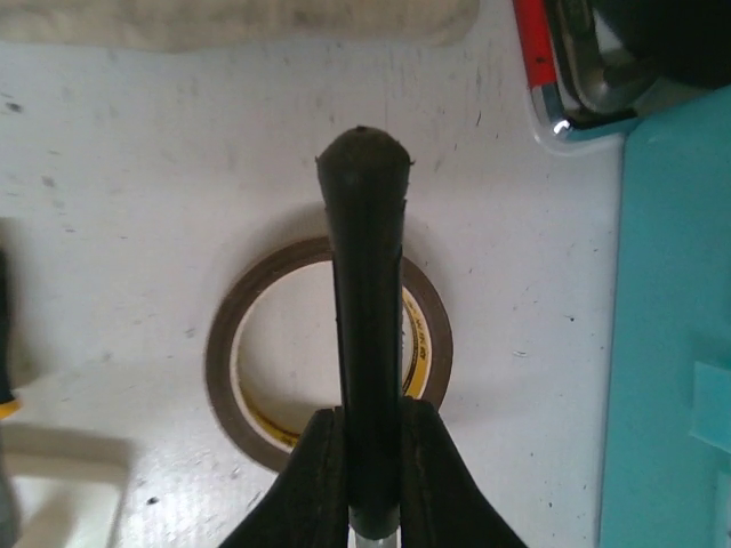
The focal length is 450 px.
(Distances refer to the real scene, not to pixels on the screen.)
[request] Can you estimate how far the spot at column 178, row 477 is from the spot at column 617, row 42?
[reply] 281 millimetres.
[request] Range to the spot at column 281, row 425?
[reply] 187 millimetres.
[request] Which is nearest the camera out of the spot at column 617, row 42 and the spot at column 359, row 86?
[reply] The spot at column 359, row 86.
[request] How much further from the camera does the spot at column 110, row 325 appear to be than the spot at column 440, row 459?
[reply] 103 millimetres.
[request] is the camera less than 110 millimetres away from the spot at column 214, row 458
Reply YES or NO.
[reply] NO.
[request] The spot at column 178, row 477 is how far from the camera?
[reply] 180 millimetres.
